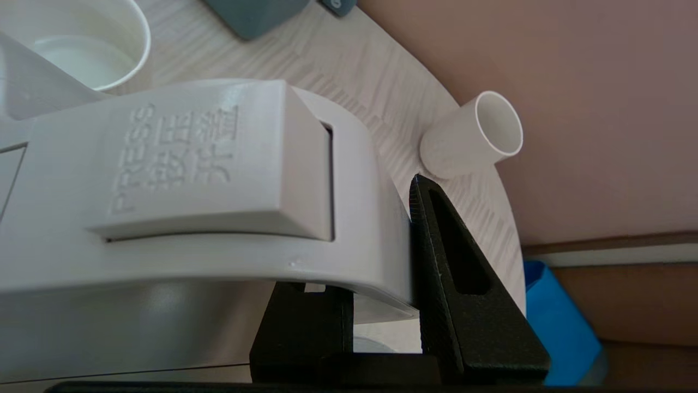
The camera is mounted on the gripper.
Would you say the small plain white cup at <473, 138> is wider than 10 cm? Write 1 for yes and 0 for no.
0
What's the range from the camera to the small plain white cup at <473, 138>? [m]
0.373
